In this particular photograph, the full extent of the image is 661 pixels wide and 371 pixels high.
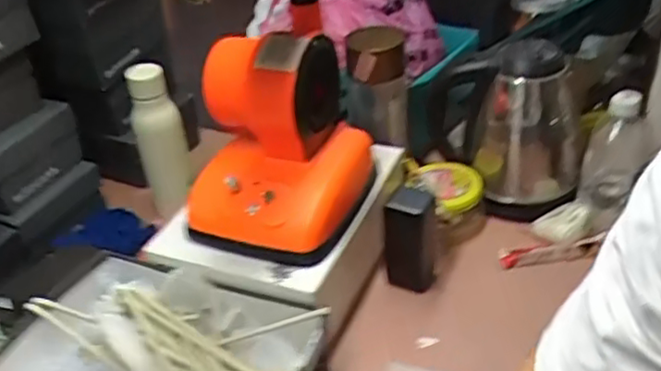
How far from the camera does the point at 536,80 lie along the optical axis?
87.9cm

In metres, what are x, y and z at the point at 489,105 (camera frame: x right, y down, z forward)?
(0.211, -0.106, 0.925)

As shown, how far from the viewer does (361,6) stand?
1.180 meters

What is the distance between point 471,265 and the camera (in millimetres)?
891

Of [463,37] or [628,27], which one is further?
[463,37]

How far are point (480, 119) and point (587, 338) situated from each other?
675mm

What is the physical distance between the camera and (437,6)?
112.5cm

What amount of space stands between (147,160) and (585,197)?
0.656 meters

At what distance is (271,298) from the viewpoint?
0.736 metres

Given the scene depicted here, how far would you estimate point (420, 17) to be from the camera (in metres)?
1.104

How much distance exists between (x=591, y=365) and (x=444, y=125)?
80.2 centimetres

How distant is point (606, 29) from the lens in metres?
0.948

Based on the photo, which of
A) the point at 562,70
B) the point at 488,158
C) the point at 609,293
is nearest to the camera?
the point at 609,293

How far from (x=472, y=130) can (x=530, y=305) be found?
258 millimetres

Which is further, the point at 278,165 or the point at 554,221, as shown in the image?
the point at 554,221

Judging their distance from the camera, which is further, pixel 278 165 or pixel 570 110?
pixel 570 110

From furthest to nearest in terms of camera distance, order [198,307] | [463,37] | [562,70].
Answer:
1. [463,37]
2. [562,70]
3. [198,307]

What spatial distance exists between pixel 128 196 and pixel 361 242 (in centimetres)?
43.4

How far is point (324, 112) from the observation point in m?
0.849

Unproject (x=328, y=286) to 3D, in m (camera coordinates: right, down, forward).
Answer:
(-0.002, 0.111, 0.748)

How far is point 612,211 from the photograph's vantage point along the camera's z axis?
937mm

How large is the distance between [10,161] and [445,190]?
1.905 ft

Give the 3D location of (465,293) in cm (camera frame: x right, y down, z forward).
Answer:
(16.8, 13.5, 85.6)
